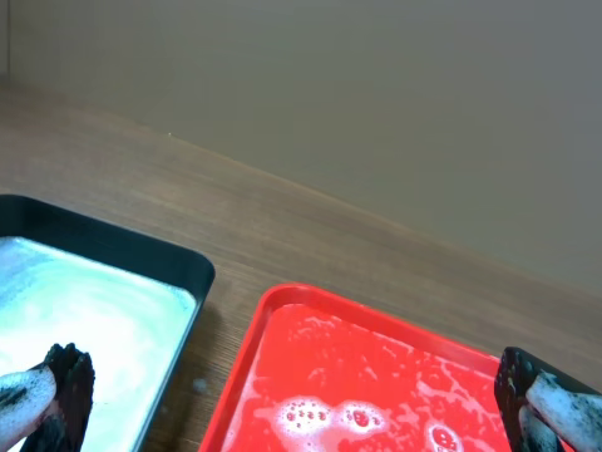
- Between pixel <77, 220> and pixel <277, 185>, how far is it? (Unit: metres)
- 0.31 metres
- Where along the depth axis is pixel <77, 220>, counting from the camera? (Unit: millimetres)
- 319 millimetres
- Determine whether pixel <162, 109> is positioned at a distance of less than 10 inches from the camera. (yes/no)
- no
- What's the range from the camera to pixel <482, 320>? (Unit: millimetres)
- 466 millimetres
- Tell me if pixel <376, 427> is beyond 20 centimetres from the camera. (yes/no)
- yes
